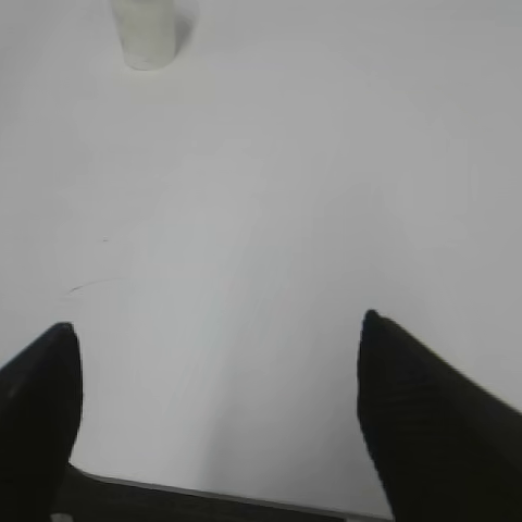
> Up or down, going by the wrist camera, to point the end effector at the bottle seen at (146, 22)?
up
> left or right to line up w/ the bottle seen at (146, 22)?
left
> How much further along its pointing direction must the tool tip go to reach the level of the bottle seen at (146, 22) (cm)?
42.6 centimetres
